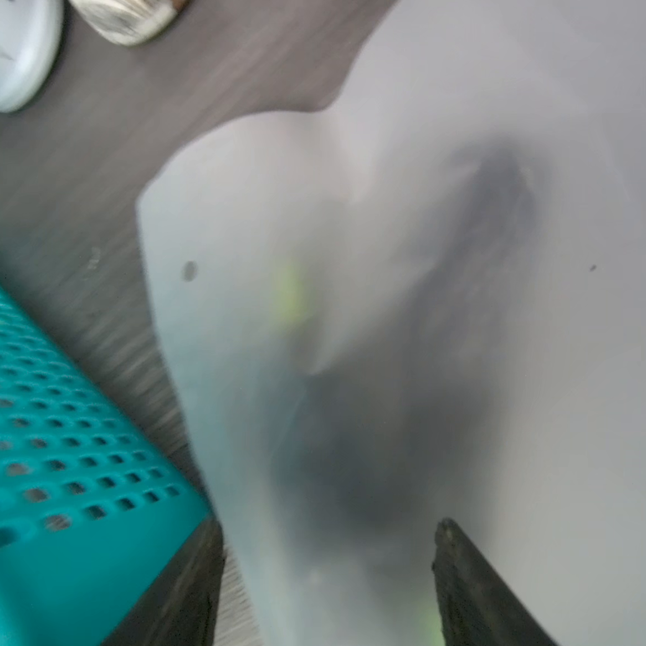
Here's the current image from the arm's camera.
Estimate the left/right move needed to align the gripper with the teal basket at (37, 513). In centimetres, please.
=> Looks like 9 cm to the left.
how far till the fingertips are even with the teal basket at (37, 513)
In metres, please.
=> Close to 0.01 m.
